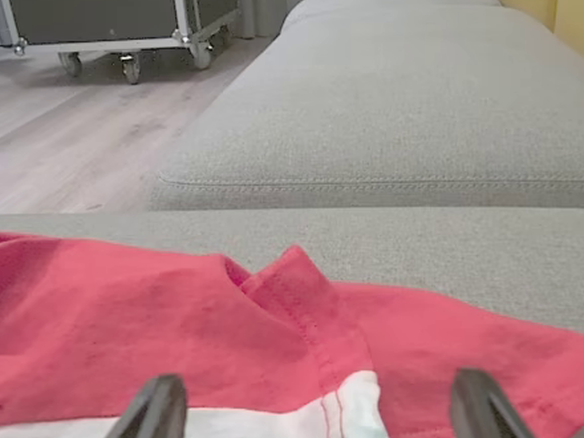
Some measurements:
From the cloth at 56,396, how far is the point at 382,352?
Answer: About 10.1 centimetres.
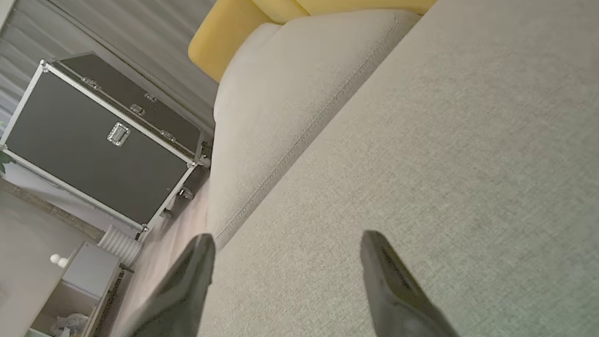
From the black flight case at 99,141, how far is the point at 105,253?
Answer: About 101.1 centimetres.
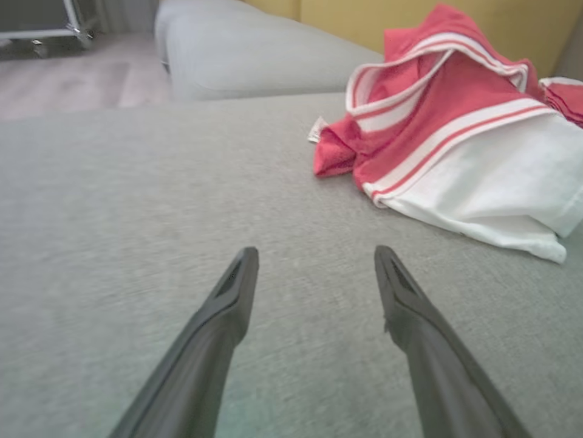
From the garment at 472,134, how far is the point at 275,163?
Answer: About 13.7 centimetres.
